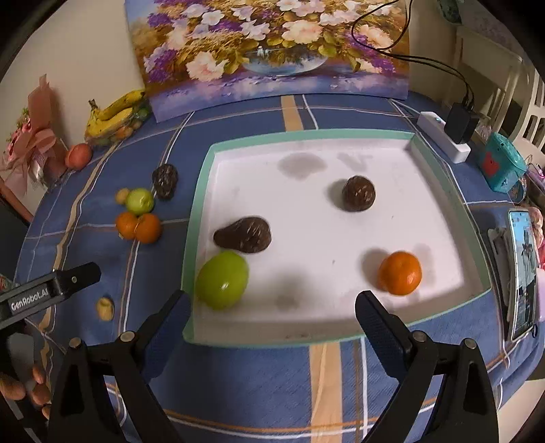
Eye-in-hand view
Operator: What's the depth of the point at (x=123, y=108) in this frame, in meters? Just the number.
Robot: 0.345
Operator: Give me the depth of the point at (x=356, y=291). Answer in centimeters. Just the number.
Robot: 16.6
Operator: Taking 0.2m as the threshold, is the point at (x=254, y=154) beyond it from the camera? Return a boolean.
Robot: true
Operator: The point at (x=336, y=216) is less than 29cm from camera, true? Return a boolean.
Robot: true
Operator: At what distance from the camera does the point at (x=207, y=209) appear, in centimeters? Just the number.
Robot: 22.3
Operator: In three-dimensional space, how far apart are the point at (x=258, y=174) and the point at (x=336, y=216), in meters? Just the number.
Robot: 0.107
